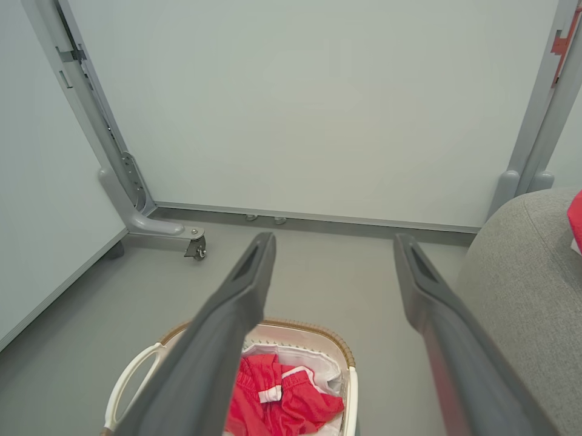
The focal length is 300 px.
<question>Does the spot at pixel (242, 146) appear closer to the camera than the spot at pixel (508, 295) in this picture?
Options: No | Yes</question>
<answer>No</answer>
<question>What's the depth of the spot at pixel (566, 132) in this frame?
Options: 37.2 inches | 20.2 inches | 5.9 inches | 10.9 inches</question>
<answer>20.2 inches</answer>
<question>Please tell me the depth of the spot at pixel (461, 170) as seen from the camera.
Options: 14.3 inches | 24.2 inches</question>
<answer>24.2 inches</answer>
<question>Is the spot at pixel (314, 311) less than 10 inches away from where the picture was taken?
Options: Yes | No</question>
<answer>No</answer>
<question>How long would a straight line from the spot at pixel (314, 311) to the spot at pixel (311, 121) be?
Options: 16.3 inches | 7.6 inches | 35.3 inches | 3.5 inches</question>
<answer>16.3 inches</answer>
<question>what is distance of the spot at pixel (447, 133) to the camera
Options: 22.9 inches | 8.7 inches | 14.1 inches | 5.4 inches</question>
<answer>22.9 inches</answer>
